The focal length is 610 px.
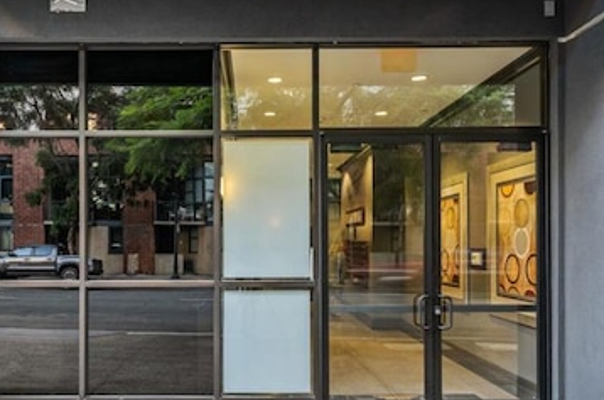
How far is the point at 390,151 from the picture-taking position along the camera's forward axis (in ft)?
19.8

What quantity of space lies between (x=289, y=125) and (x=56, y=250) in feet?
8.79

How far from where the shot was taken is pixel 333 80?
6096 mm

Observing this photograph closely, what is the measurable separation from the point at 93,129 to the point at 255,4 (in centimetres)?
206

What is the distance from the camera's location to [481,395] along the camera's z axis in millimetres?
5975

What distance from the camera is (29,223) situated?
608cm

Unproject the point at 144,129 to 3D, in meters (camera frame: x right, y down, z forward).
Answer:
(-1.62, -0.72, 6.13)

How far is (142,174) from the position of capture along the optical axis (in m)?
6.12

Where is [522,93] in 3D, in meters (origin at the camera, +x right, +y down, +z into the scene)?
(2.14, -1.04, 6.19)

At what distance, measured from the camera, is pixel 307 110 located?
6.05m

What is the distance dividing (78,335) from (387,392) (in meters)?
3.08

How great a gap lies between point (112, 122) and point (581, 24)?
14.8 ft

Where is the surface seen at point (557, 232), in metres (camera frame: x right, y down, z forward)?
(2.38, 0.30, 5.97)

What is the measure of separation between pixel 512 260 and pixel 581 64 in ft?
6.23

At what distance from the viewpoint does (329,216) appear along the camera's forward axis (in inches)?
237

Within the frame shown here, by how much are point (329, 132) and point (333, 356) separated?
7.13 ft

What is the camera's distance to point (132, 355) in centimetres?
646

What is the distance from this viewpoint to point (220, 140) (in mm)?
6063
